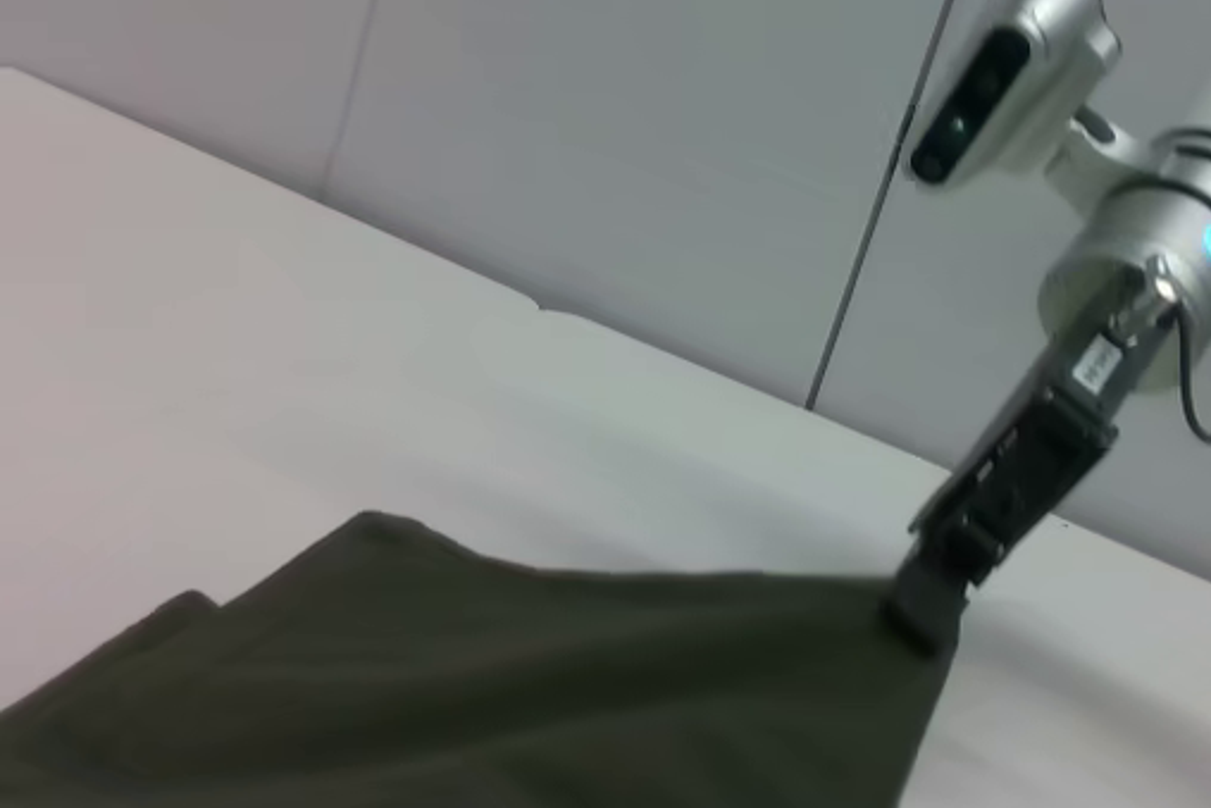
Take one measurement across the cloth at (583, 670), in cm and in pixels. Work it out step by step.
Real span: about 31.0 cm
Edge pixels: (70, 670), (945, 670)
Span in pixels = 945 - 70 = 875 px
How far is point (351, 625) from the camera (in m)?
0.476
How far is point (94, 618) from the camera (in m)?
0.453
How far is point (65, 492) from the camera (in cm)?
52.0
